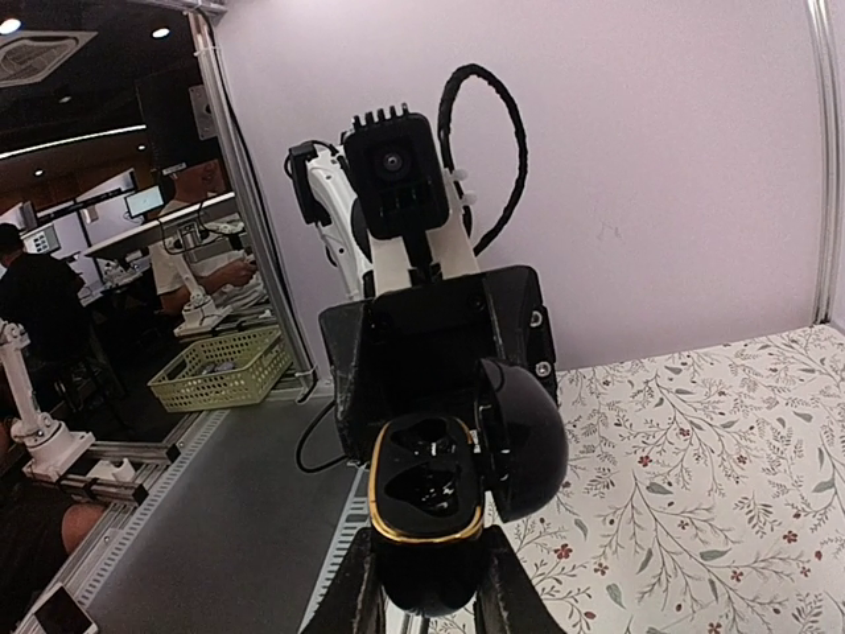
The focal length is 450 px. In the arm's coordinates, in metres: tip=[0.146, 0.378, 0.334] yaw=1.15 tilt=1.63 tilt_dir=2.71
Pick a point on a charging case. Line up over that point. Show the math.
Charging case: pixel (423, 482)
Spot straight below the gripper: (430, 544)
Error right in the picture: about 0.002 m
Error up in the picture: about 0.002 m
Picture right, in the arm's axes = (cos(yaw), sin(yaw)) = (cos(1.15), sin(1.15)) = (0.408, 0.913)
Picture up, in the arm's axes = (-sin(yaw), cos(yaw)) = (-0.913, 0.408)
Move = error right * picture right + error up * picture up = 0.002 * (0.408, 0.913) + 0.002 * (-0.913, 0.408) = (-0.001, 0.003) m
New position = tip + move = (0.146, 0.378) + (-0.001, 0.003) = (0.145, 0.381) m
Distance to move = sqrt((-0.001)^2 + 0.003^2) = 0.003 m
Lined up already (within 0.02 m)? 0.003 < 0.02, so yes
